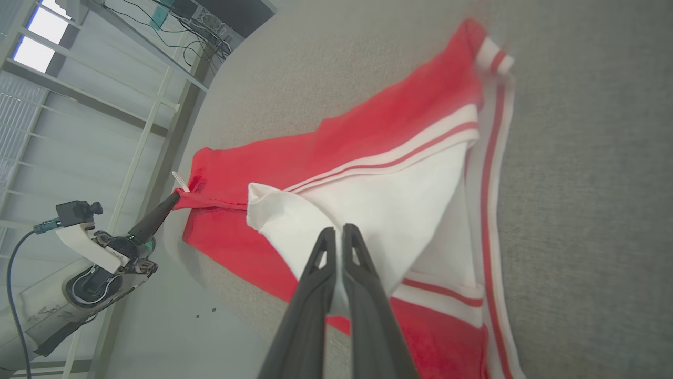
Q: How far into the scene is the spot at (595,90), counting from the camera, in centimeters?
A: About 10.7 cm.
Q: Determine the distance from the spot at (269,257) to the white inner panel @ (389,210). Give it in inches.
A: About 5.2 in.
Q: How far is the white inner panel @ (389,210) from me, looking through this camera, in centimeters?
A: About 13.5 cm.
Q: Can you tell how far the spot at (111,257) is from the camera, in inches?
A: About 12.5 in.
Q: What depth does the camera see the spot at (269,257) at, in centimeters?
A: About 22.3 cm.
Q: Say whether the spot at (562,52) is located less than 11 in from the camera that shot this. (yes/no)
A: Yes.
